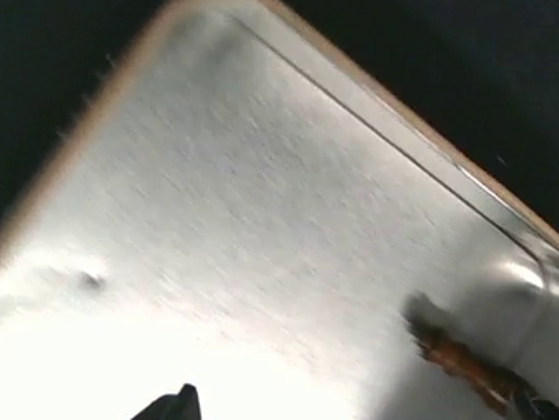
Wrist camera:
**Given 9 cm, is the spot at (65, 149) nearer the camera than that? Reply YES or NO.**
NO.

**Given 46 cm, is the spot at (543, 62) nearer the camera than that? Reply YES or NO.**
YES.

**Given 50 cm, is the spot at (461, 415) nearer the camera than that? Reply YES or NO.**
YES.

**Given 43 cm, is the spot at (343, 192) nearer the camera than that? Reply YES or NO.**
YES.

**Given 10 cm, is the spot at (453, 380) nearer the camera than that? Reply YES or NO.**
NO.

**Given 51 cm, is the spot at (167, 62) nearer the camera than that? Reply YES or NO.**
YES.

